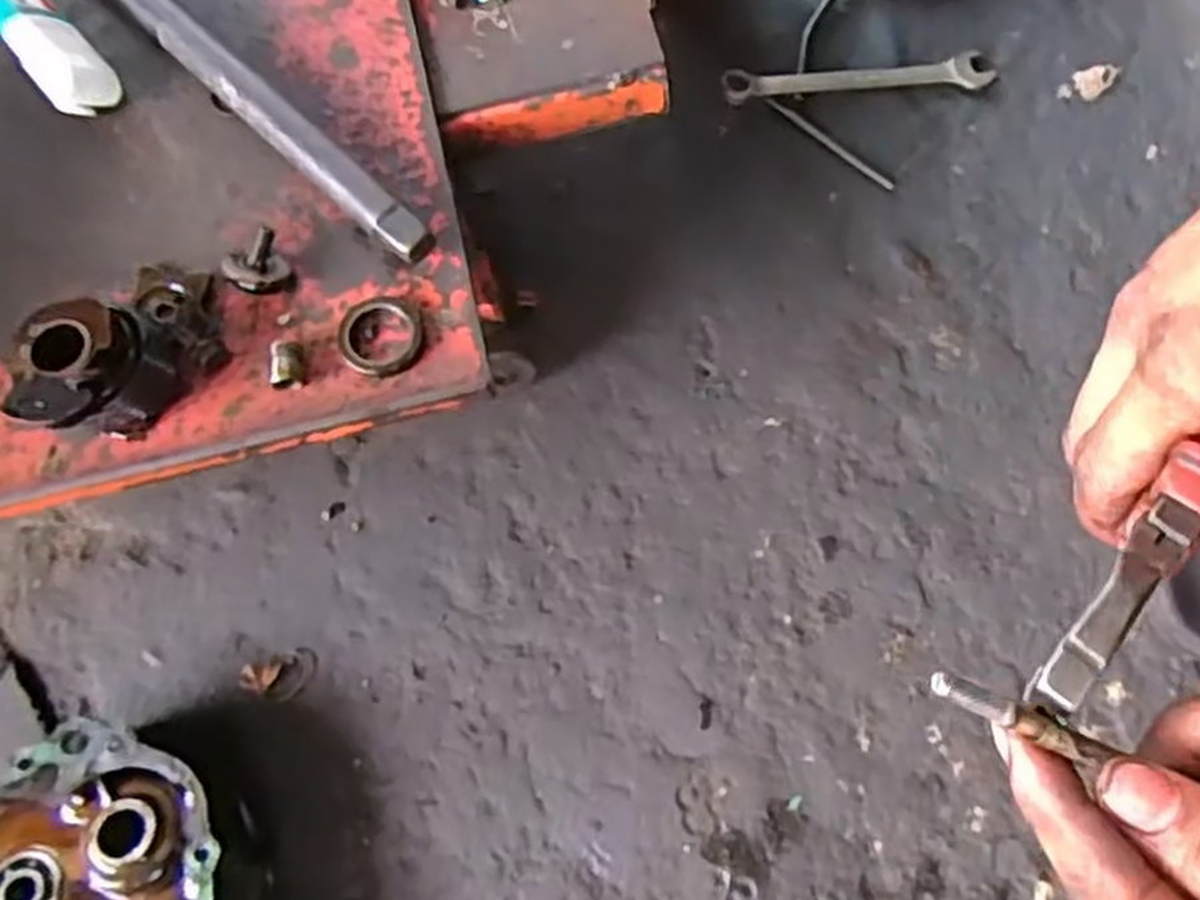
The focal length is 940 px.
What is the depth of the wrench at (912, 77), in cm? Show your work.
Opposite edges: (721, 86), (996, 72)
Physical size parallel to the image plane ≈ 15.8 cm
Size in pixels = √((996 − 721)² + (86 − 72)²) = 275 px
Distance from the camera = focal length × physical size ÷ size in pixels = 940 × 15.8 ÷ 275 = 54.0 cm
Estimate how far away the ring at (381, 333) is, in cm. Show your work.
Opposite edges: (338, 338), (426, 338)
Physical size parallel to the image plane ≈ 2.9 cm
Size in pixels = 426 − 338 = 88 px
Distance from the camera = focal length × physical size ÷ size in pixels = 940 × 2.9 ÷ 88 = 31.0 cm
